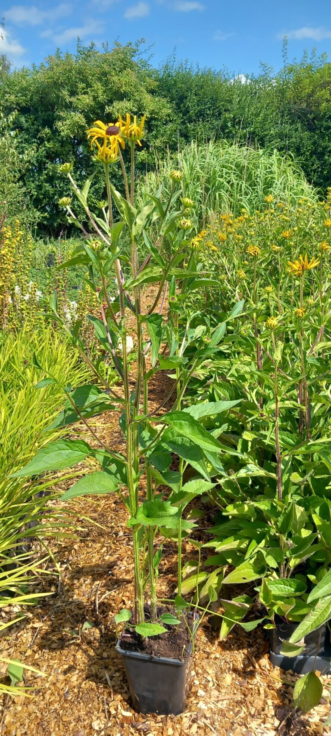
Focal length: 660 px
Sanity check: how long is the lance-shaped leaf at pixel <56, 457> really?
~0.13m.

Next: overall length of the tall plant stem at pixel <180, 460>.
~0.53m.

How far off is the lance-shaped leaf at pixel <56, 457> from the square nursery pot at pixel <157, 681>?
~0.53m.

